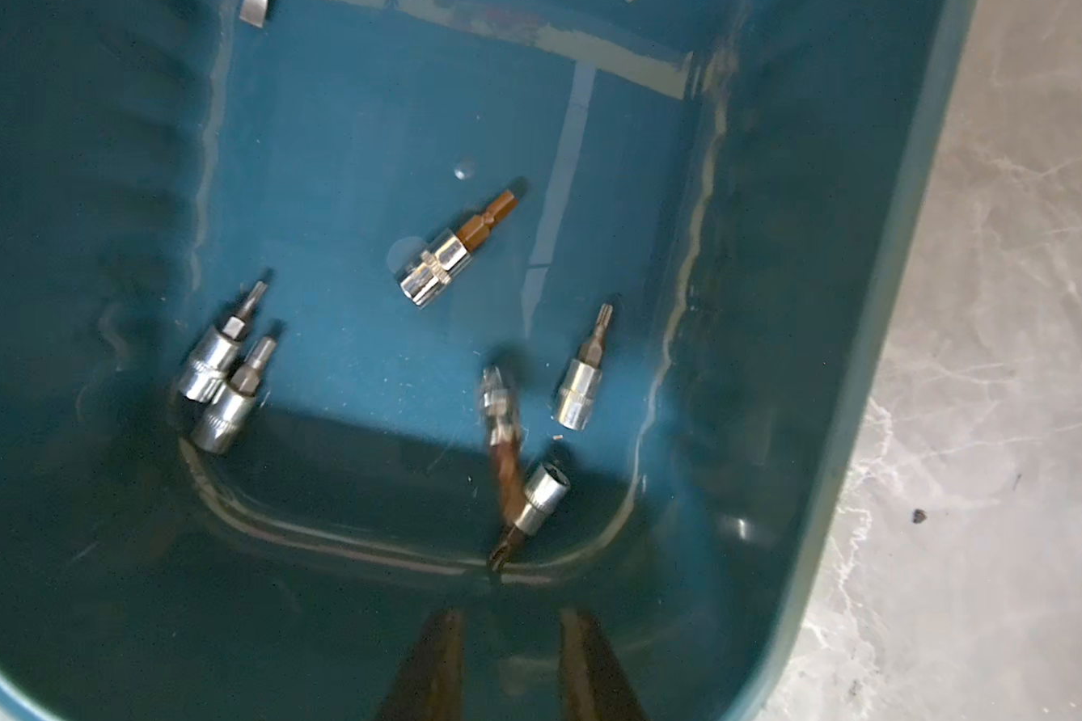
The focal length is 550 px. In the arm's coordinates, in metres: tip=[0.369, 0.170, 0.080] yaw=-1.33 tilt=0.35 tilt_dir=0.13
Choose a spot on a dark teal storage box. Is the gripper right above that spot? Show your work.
Dark teal storage box: at (181, 605)
Where the gripper would land: (495, 480)
Offset right in the image ≈ -0.076 m
Offset up in the image ≈ -0.016 m
Image right, in the arm's axes = (cos(yaw), sin(yaw)) = (cos(-1.33), sin(-1.33)) = (0.238, -0.971)
Image up, in the arm's axes = (-sin(yaw), cos(yaw)) = (0.971, 0.238)
Move = offset right * image right + offset up * image up = -0.076 * (0.238, -0.971) + (-0.016) * (0.971, 0.238) = (-0.034, 0.070) m
New position = tip + move = (0.369, 0.170) + (-0.034, 0.070) = (0.335, 0.240) m
Length of the move = sqrt((-0.034)^2 + 0.070^2) = 0.078 m
Lined up (within 0.02 m)? 0.078 >= 0.02, so no
